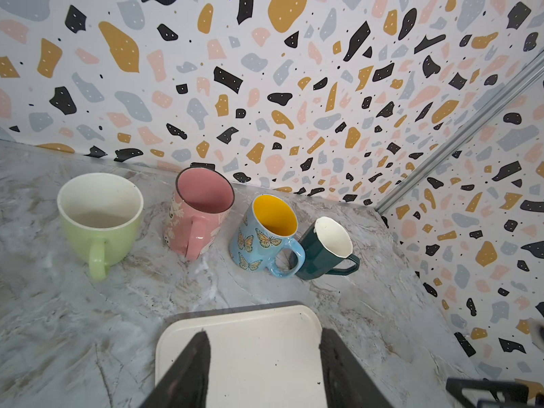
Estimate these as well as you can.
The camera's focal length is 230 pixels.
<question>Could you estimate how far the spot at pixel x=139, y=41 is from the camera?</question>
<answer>34.1cm</answer>
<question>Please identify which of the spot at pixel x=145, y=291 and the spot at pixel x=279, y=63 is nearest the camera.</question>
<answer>the spot at pixel x=145, y=291</answer>
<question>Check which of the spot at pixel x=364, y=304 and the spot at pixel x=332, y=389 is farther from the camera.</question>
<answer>the spot at pixel x=364, y=304</answer>
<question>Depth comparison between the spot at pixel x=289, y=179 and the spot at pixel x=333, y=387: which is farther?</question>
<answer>the spot at pixel x=289, y=179</answer>
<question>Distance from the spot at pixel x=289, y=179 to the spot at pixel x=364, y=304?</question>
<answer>34.6cm</answer>
